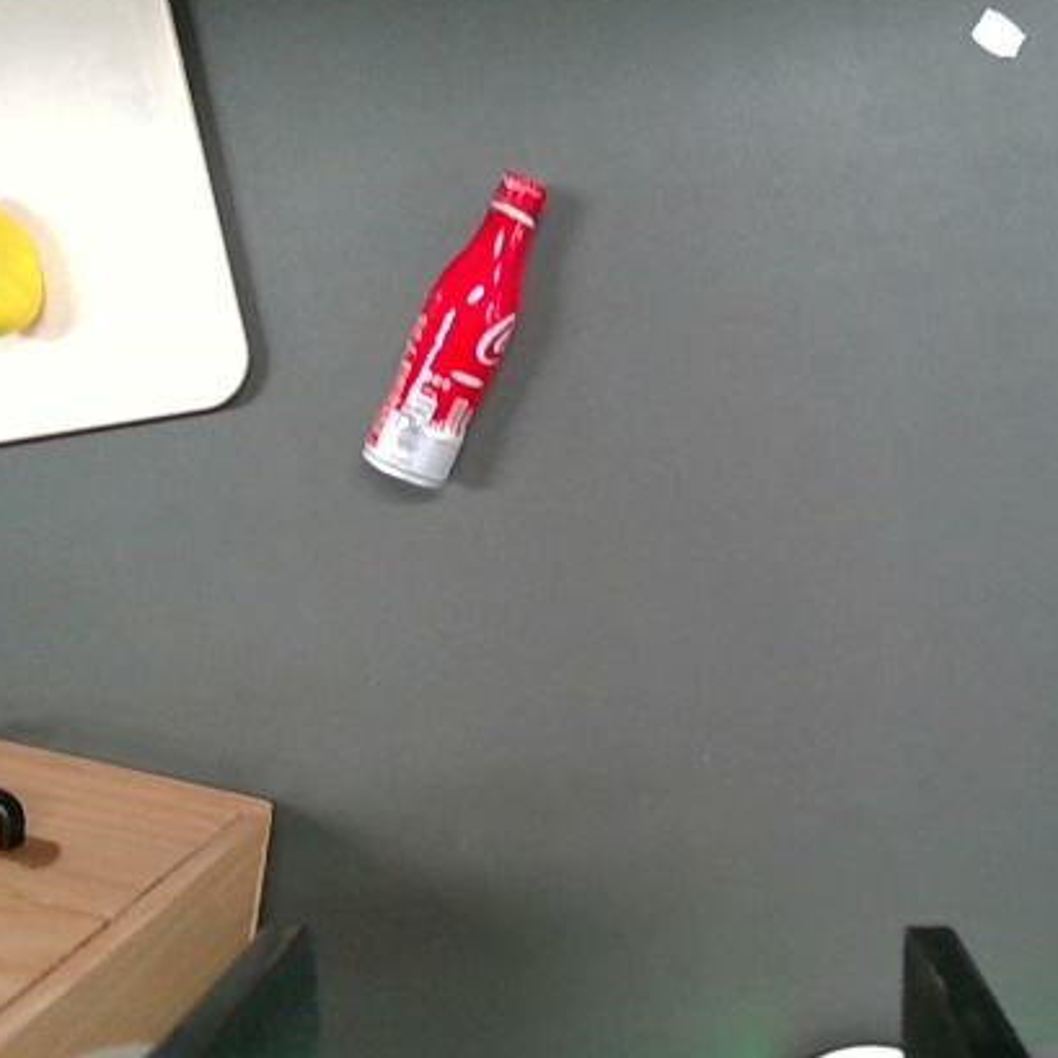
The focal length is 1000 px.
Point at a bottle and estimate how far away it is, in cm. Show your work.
Location: (469, 316)
Opposite edges: (396, 477), (529, 180)
Apparent size = √((529 − 396)² + (477 − 180)²) = 325 px
Actual size ≈ 18.5 cm
Distance from the camera = focal length × actual size ÷ apparent size = 1000 × 18.5 ÷ 325 = 56.9 cm
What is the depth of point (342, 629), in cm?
64.0
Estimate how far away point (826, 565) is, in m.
0.63
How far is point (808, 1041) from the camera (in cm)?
68.9
